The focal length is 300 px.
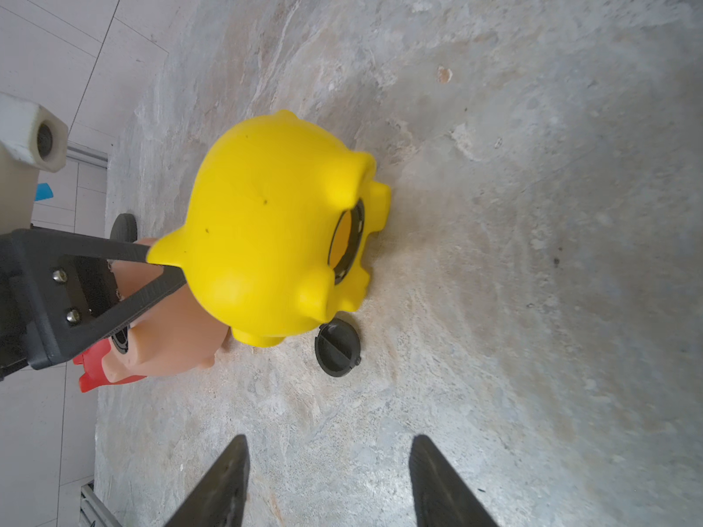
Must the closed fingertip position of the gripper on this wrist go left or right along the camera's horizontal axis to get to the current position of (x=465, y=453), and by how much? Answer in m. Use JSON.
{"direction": "right", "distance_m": 0.065}

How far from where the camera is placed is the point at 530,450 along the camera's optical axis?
0.14 meters

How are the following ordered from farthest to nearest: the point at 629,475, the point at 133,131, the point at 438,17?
the point at 133,131, the point at 438,17, the point at 629,475

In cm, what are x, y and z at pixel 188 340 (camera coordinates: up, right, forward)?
(-6.1, -13.8, 23.5)

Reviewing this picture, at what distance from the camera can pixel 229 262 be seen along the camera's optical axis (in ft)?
0.41

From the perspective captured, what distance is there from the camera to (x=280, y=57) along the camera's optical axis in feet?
0.94

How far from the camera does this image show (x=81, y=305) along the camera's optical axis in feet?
0.52

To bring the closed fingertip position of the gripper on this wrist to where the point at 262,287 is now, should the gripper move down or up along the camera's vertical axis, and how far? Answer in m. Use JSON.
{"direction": "up", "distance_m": 0.045}

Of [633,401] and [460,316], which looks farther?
[460,316]

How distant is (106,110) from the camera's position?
1.975 feet

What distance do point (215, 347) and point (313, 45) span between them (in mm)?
267

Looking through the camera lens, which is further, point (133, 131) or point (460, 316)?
point (133, 131)

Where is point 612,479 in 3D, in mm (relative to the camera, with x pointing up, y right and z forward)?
(-80, 103, 121)

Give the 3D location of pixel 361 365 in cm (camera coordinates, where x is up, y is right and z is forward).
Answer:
(-6.4, 0.6, 19.6)

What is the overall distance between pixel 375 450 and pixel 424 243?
124mm

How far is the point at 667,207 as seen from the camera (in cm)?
12.4

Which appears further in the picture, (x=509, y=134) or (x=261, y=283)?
(x=509, y=134)

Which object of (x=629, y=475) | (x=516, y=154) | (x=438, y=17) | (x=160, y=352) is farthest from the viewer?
(x=160, y=352)

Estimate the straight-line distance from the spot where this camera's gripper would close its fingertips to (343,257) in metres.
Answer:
0.09

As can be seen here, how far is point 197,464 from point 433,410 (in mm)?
292

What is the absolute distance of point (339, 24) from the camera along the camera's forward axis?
243mm

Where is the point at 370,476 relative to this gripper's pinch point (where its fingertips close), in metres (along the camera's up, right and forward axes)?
(-0.071, 0.018, 0.091)

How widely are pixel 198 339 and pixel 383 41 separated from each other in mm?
258

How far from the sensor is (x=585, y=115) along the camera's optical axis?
14.3cm

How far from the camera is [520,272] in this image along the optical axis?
0.489 feet

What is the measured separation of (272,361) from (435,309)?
15.1 cm
